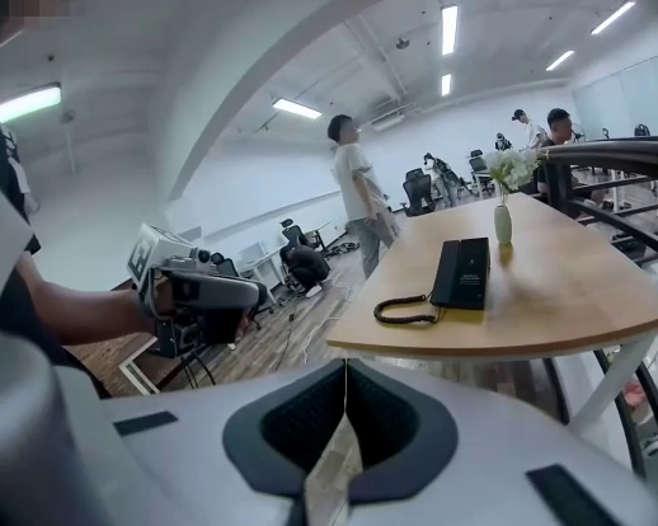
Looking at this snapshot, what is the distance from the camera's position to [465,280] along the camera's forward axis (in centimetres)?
36.4

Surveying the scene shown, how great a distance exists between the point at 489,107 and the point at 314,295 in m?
6.46

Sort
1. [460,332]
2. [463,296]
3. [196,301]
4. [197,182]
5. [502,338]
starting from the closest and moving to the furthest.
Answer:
[196,301] → [502,338] → [460,332] → [463,296] → [197,182]

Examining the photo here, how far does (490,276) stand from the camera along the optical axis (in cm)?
39.6

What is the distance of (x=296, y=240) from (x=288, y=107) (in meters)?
2.37

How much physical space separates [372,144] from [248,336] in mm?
5838

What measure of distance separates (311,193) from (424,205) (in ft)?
9.09

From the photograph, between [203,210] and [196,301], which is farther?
[203,210]

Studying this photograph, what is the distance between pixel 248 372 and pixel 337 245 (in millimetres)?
3549

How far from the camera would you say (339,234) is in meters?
5.42

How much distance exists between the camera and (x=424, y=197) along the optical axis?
2989 millimetres

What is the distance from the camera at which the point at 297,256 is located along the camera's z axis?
9.185ft

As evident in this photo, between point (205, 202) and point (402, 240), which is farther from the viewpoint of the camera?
point (205, 202)

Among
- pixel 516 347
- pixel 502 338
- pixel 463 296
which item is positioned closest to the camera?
pixel 516 347

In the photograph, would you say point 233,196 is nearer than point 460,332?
No

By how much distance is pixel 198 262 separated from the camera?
9.22 inches

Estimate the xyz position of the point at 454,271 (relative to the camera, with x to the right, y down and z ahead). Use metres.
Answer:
(0.293, 0.020, 0.395)

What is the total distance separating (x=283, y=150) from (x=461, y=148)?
15.150 feet

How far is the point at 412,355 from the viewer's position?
0.34 meters

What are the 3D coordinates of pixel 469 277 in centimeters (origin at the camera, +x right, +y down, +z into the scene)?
(31.0, 3.3, 36.0)

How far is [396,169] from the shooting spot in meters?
4.99

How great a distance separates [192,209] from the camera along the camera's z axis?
8.215 feet

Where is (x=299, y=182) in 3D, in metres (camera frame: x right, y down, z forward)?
(-0.729, -1.920, 4.361)
